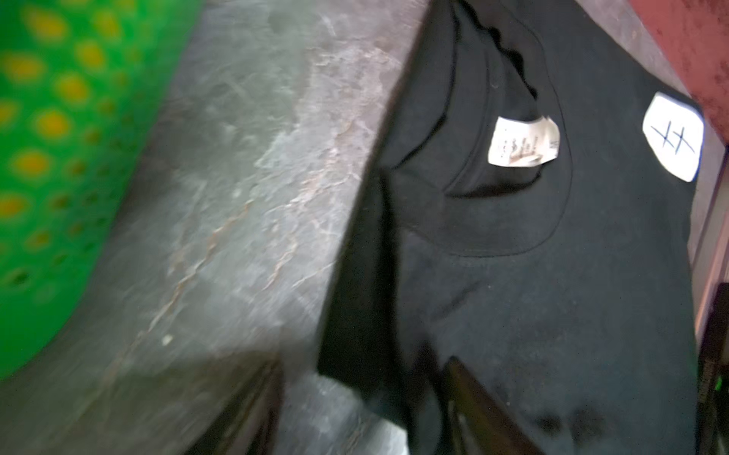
Distance of the point at (567, 200) from camera < 0.07 metres? Return a boolean.
=> false
Is it the point at (655, 61) or the point at (551, 82) that's farther from the camera? Tell me briefly.
=> The point at (655, 61), by depth.
Distance, the point at (467, 329) to the point at (210, 359), in m? Tell me briefly.
=> Roughly 0.102 metres in a straight line.
camera to the point at (467, 329) distance pls
(in m) Tell me briefly.
=> 0.110 metres from the camera.
What's the distance from my viewpoint to the point at (210, 359), in m? Answer in a sentence.
=> The camera is 0.094 metres from the point at (210, 359).
